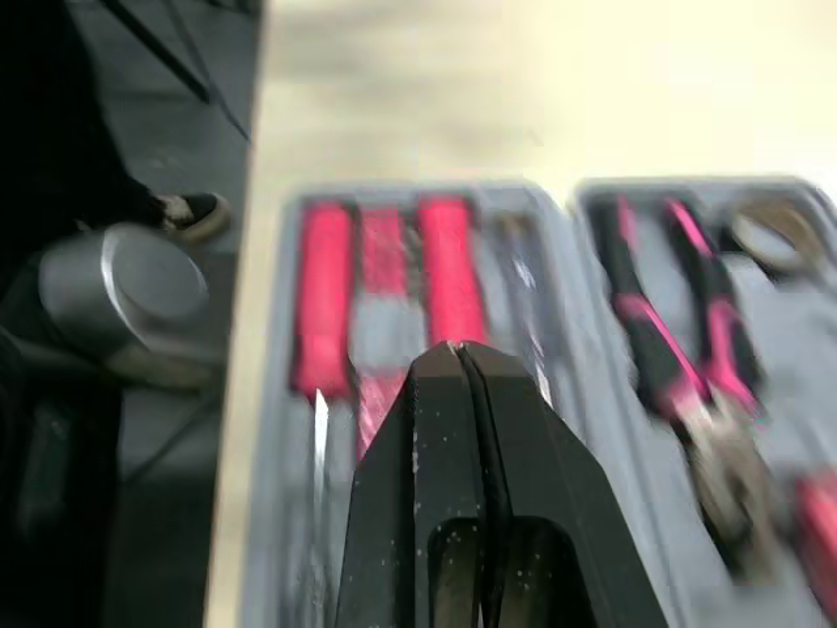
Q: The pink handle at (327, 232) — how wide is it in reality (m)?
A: 0.020m
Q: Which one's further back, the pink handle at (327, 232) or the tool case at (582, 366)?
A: the pink handle
